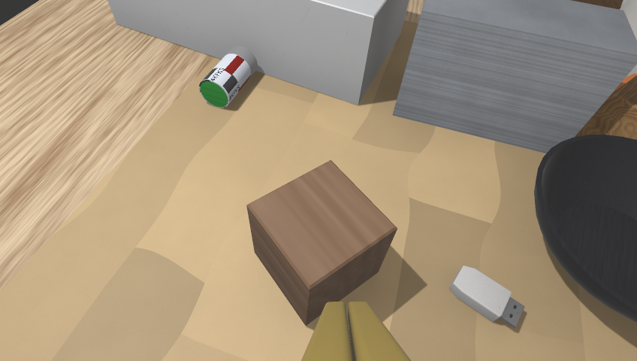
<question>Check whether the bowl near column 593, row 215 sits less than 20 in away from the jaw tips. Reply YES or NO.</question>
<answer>YES</answer>
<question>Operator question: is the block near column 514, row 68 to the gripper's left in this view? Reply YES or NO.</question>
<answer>NO</answer>
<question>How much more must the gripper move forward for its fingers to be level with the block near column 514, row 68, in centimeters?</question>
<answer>14.1 cm</answer>
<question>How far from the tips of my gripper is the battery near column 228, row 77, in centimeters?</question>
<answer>21.1 cm</answer>
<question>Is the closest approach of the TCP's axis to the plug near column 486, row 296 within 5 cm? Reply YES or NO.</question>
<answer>NO</answer>
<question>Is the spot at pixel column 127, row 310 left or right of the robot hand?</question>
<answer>Left</answer>
